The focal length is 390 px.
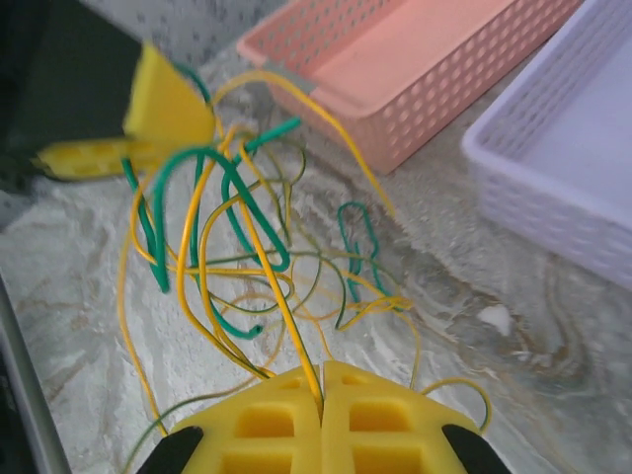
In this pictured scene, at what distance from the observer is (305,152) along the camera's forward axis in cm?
40.1

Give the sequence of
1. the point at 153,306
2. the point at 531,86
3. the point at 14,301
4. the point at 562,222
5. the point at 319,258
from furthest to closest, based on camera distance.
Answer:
the point at 14,301
the point at 153,306
the point at 319,258
the point at 531,86
the point at 562,222

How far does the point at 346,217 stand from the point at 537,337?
0.560ft

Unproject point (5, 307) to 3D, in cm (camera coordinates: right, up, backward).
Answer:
(-34.2, -7.7, -41.9)

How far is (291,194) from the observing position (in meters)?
0.37

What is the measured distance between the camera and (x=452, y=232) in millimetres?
300

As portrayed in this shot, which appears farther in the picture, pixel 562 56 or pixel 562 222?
pixel 562 56

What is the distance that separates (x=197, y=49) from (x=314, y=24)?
27.5cm

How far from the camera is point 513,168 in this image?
21.8 cm

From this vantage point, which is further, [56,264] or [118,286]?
[56,264]

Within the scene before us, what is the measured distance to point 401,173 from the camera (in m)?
0.35

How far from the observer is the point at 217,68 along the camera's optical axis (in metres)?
0.55

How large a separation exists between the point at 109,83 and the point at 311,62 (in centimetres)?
36.6

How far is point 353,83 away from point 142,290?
0.31 meters

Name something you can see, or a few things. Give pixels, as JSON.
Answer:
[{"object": "yellow cable", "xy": [277, 297]}]

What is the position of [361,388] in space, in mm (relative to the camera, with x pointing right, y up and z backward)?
(9, -30, -77)

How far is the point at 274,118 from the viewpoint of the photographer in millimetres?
449

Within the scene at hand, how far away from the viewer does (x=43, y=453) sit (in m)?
0.31
